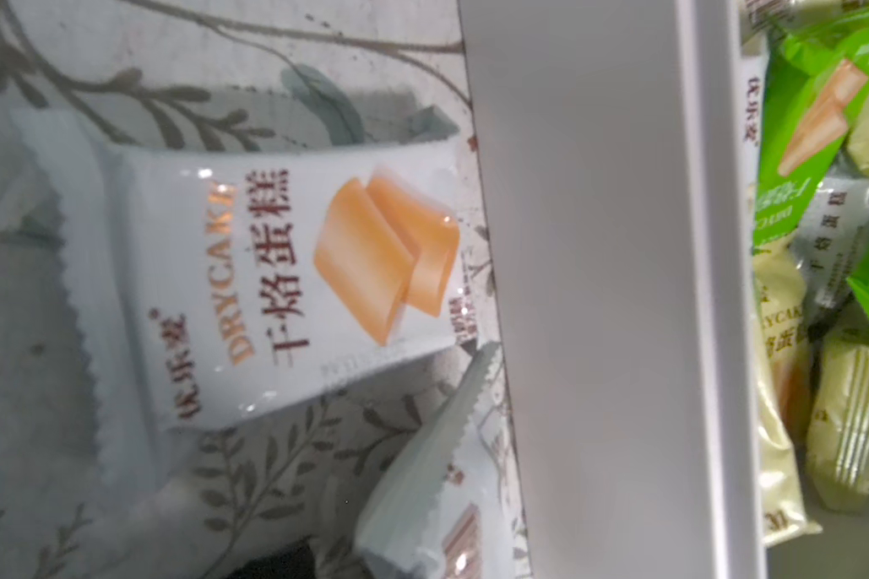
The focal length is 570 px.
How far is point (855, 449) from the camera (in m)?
0.183
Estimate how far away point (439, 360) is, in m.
0.135
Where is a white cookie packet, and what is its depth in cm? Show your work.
Position in the image: (265, 273)
Edge pixels: (71, 305), (452, 209)
Apparent span = sqrt((452 - 71)**2 + (305 - 209)**2) = 393 px
Physical span ~ 6.9 cm
Depth = focal length * physical span / apparent span = 570 * 6.9 / 393 = 10.0 cm
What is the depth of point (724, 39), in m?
0.092
